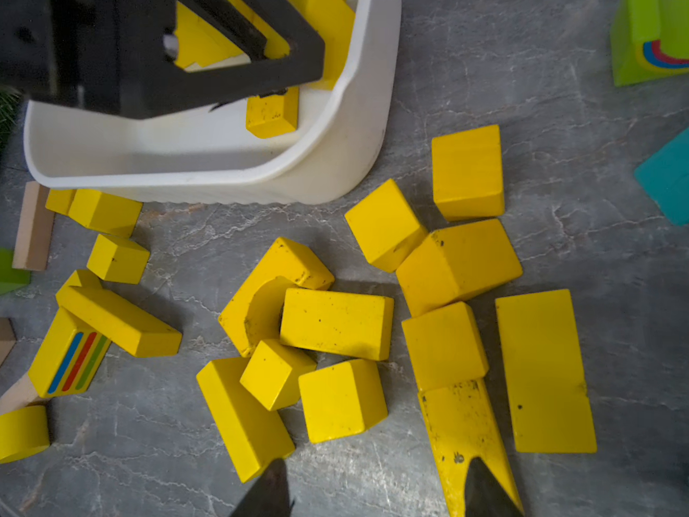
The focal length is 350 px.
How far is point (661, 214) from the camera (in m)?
0.15
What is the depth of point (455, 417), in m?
0.16
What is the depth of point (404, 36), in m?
0.21
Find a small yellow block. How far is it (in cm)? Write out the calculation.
Location: (340, 391)
Edge pixels: (303, 408), (382, 390)
Size in the image = √((382 - 303)² + (408 - 390)²) = 81 px
Actual size ≈ 3.9 cm
Depth = focal length · actual size / size in the image = 350 · 3.9 / 81 = 16.9 cm
